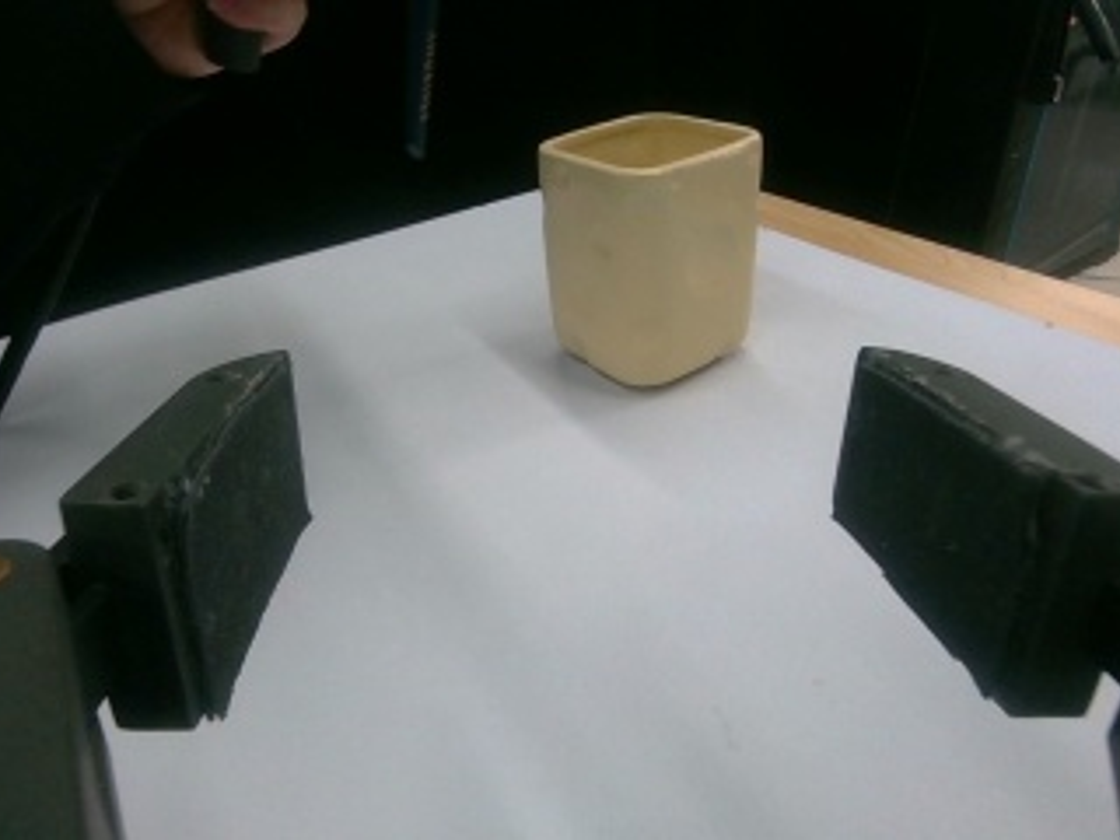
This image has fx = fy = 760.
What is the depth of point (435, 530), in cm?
30.8
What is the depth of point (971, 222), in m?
1.43
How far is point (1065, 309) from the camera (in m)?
0.45
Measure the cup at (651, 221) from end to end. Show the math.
Real size ≈ 14.0 cm
Edges: (651, 113), (651, 383)
Apparent size = 383 − 113 = 270 px
